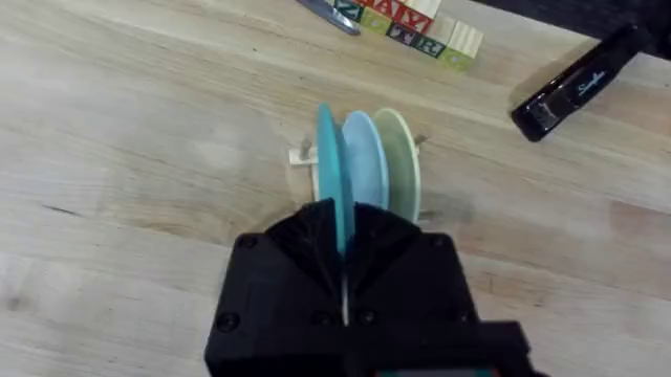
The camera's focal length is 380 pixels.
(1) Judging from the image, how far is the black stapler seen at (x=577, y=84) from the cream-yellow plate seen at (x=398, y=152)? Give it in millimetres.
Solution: Somewhere around 202mm.
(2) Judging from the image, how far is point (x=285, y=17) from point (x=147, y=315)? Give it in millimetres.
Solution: Somewhere around 312mm.
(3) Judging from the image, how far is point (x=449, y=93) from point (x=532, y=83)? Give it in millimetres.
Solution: Somewhere around 96mm.
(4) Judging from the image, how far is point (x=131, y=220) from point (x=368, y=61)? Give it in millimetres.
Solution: Somewhere around 274mm.
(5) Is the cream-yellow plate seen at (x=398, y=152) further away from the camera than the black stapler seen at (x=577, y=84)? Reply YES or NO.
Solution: NO
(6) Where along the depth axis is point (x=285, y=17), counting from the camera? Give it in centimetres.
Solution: I'd estimate 38.9cm.
